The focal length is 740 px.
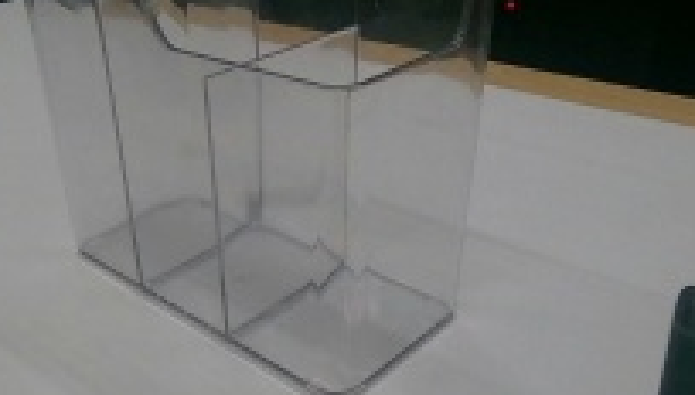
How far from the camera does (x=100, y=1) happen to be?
0.633 ft

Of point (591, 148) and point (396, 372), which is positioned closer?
point (396, 372)

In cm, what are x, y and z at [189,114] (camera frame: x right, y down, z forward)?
(-4.0, -2.1, 18.7)

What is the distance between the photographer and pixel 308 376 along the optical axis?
19.8 centimetres

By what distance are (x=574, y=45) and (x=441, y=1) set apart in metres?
1.772

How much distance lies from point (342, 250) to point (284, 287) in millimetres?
25

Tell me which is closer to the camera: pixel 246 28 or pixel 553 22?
pixel 246 28

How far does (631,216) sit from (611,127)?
0.087m

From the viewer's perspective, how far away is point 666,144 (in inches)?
13.88

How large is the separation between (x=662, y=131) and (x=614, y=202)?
3.25 inches

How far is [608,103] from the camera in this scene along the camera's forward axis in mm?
454

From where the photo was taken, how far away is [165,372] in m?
0.203

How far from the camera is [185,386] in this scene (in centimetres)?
19.8

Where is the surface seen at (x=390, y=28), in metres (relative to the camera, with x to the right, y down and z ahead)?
(0.011, -0.046, 0.212)

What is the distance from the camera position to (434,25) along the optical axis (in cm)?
20.2

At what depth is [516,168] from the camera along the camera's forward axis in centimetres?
32.8

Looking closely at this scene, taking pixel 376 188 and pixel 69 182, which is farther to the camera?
pixel 69 182
